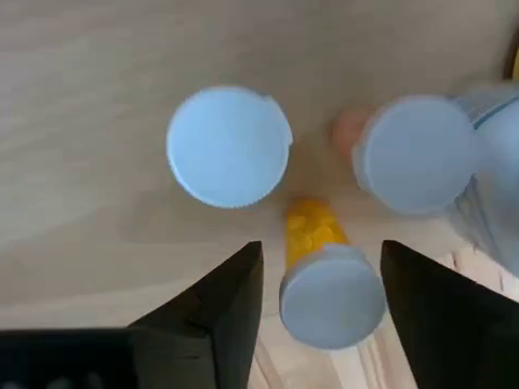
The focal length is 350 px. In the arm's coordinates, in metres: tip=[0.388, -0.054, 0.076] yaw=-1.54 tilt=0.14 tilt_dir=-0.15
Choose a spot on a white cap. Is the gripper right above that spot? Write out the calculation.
White cap: at (228, 129)
Where the gripper would land: (328, 255)
Error right in the picture ~ -0.025 m
Error up in the picture ~ 0.039 m
Picture right, in the arm's axes = (cos(yaw), sin(yaw)) = (cos(-1.54), sin(-1.54)) = (0.031, -1.000)
Picture up, in the arm's axes = (-sin(yaw), cos(yaw)) = (1.000, 0.031)
Move = error right * picture right + error up * picture up = -0.025 * (0.031, -1.000) + 0.039 * (1.000, 0.031) = (0.038, 0.026) m
Goal = tip + move = (0.388, -0.054) + (0.038, 0.026) = (0.426, -0.028) m
Length of the move = sqrt(0.038**2 + 0.026**2) = 0.046 m
Lined up (within 0.02 m)? 0.046 >= 0.02, so no
